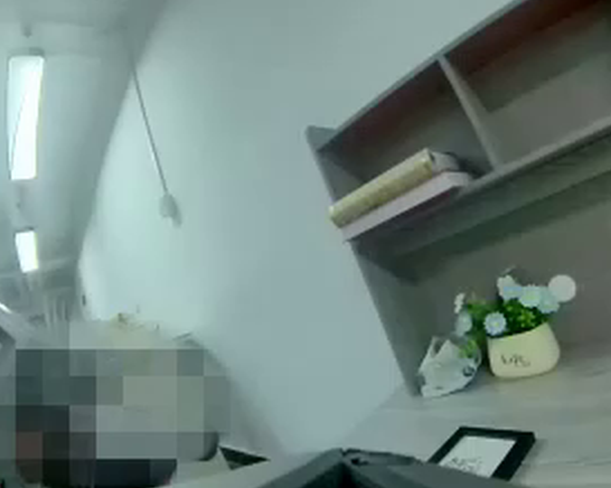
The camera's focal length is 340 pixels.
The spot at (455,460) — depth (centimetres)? 34.3 cm
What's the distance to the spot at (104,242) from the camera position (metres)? 2.786 m
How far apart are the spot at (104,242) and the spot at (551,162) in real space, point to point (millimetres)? 3174 mm
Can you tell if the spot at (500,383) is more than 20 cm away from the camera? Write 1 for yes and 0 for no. 1
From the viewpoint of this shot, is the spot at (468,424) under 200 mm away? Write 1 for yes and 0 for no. 0
